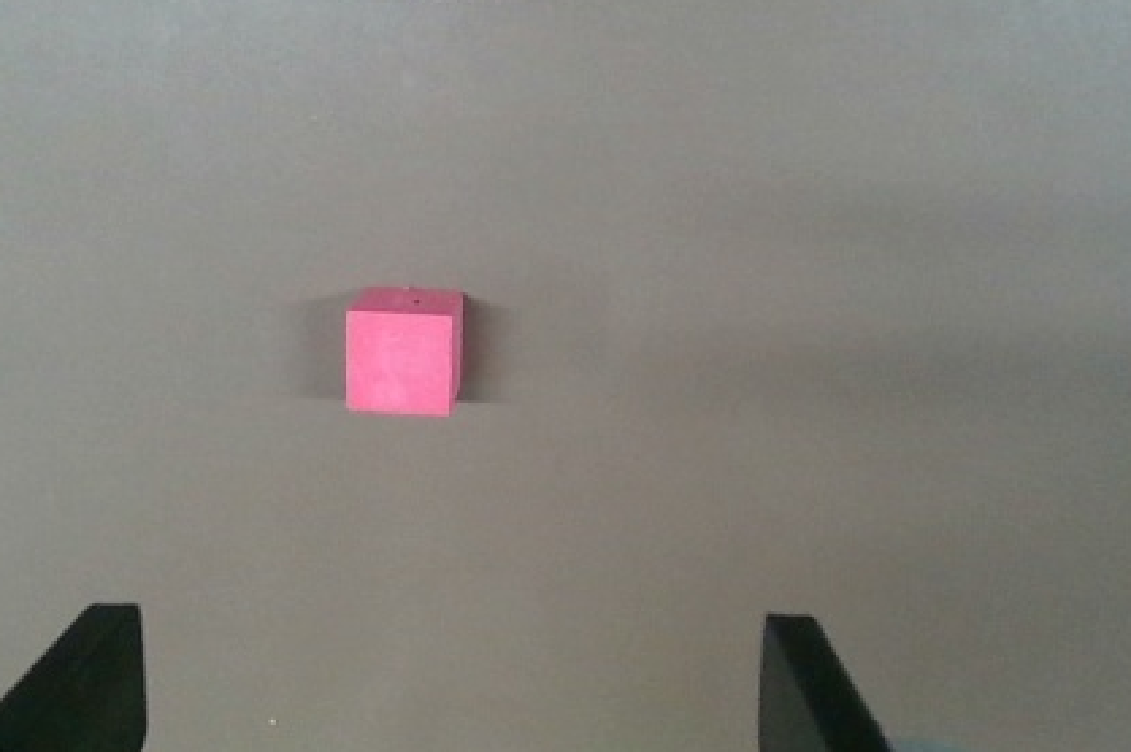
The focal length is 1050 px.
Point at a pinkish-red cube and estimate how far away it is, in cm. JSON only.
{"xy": [407, 331], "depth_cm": 58.1}
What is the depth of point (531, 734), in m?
0.695
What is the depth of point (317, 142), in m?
0.623
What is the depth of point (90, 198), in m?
0.634
